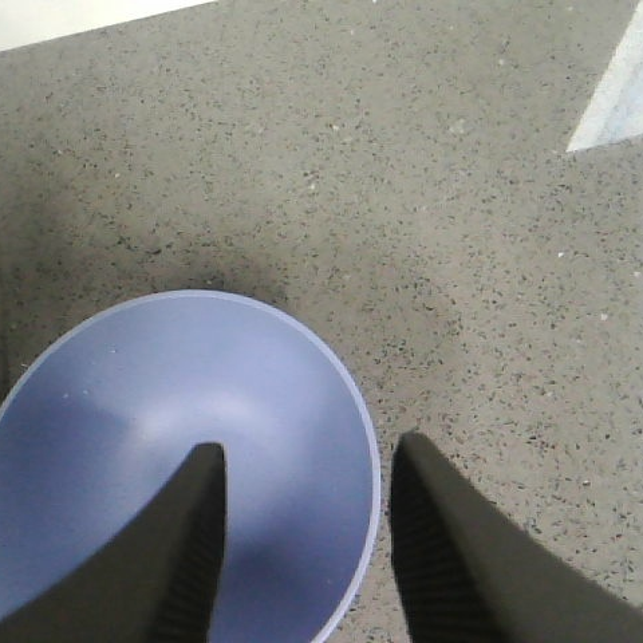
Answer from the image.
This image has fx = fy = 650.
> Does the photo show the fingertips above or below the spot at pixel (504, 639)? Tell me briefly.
In the photo, the fingertips are above the spot at pixel (504, 639).
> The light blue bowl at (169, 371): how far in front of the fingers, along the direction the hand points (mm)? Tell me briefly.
Something like 176 mm.
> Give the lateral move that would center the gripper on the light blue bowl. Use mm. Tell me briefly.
Best guess: 65 mm to the left.
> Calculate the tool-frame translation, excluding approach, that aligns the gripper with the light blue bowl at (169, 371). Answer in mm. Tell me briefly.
It's 65 mm to the left and 63 mm down.
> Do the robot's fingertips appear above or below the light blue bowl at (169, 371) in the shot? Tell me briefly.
In the shot, the robot's fingertips are below the light blue bowl at (169, 371).
